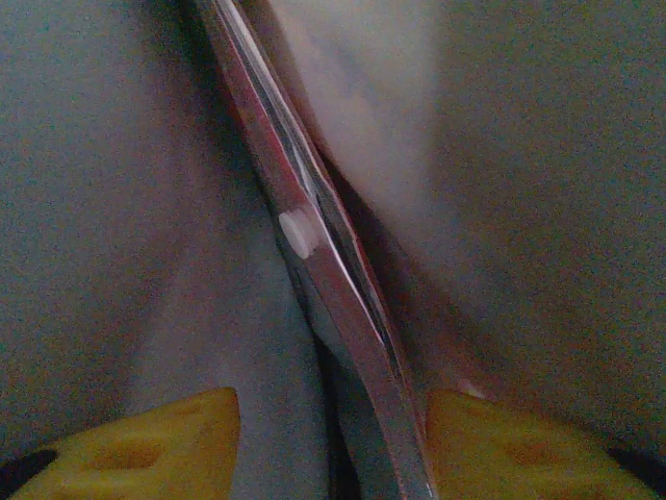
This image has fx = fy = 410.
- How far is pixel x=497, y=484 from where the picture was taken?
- Roughly 5.8 cm.
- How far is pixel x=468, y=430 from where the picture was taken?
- Roughly 7.2 cm.
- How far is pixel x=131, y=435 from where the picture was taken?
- Roughly 7.0 cm.
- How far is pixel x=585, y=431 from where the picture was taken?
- Roughly 7.0 cm.
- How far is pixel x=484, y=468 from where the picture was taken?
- Roughly 6.2 cm.
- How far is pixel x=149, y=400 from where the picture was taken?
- Roughly 9.5 cm.
